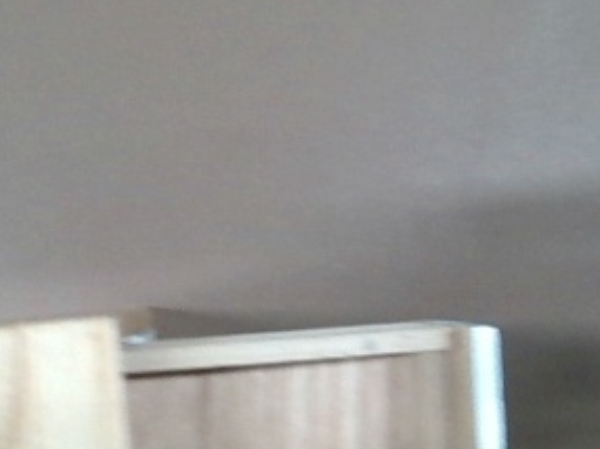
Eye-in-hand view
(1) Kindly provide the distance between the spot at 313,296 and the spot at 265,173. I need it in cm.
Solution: 8.2 cm
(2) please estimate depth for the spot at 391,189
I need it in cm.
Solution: 51.3 cm
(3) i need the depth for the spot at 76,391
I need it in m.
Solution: 0.276 m
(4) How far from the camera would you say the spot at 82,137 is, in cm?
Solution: 49.4 cm
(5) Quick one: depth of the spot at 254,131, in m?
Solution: 0.506 m
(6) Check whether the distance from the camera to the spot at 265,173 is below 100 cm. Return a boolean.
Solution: true
